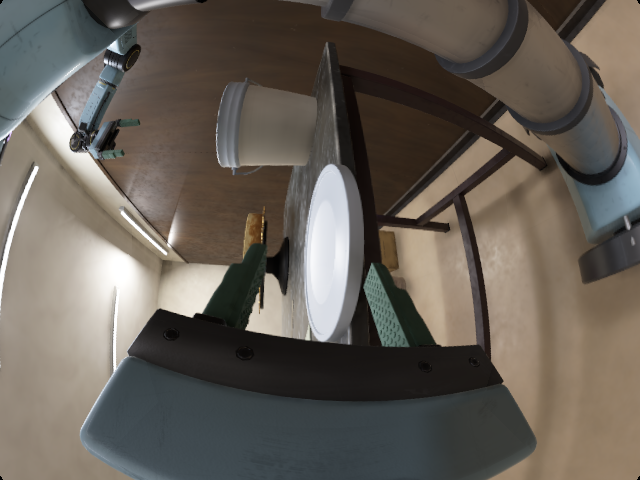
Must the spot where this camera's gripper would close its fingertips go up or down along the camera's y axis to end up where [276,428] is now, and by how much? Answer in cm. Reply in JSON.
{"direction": "down", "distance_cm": 1.9}

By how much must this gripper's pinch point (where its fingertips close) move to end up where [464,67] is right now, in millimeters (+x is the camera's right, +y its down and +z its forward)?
(148, -193, 15)

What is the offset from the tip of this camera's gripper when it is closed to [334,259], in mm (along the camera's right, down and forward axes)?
(15, 1, 69)

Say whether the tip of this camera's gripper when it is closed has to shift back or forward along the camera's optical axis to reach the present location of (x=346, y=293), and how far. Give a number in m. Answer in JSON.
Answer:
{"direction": "forward", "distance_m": 0.030}

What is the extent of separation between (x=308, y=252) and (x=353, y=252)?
0.180 meters

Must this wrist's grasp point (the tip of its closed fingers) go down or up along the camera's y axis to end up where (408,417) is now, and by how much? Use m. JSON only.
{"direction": "down", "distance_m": 0.023}

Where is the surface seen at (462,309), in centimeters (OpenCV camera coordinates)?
(72.1, 35.2, 103.0)

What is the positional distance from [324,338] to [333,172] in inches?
6.68

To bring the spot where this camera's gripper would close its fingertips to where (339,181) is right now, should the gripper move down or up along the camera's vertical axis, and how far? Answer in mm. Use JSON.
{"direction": "up", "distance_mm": 71}

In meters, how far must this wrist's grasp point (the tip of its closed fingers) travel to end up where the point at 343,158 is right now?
0.159

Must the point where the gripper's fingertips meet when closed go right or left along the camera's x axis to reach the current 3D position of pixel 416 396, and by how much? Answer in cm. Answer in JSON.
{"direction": "right", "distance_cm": 2.6}

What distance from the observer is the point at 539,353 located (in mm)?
556

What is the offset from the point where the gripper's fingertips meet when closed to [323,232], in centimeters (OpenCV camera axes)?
(0.5, -2.6, 11.8)

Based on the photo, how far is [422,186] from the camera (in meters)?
1.438

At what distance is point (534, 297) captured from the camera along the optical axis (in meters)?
0.637

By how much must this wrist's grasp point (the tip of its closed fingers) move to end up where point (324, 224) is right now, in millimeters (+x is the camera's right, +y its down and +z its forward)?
(6, -35, 116)

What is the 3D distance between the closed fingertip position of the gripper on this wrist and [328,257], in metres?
0.091

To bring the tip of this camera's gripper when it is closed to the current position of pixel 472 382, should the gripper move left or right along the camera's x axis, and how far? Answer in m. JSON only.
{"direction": "right", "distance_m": 0.047}

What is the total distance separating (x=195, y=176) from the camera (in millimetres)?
1299
